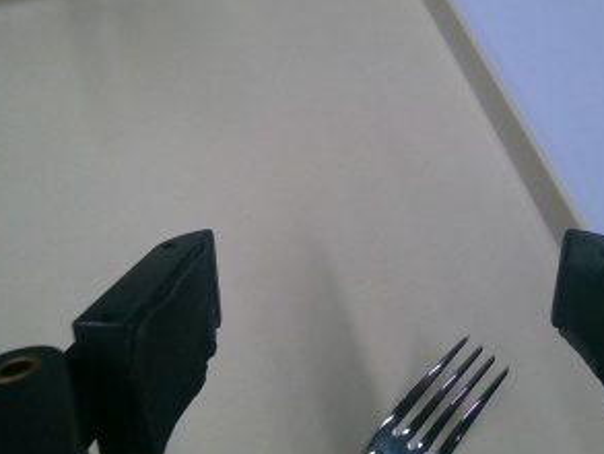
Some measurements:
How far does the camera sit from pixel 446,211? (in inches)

That's 7.6 in.

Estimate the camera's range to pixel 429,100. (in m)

0.219 m.

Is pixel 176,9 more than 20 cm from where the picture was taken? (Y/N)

Y

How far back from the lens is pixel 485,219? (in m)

0.191 m or so.

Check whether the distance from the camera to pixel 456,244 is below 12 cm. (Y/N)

N

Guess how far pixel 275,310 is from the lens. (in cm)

About 17.8 cm.

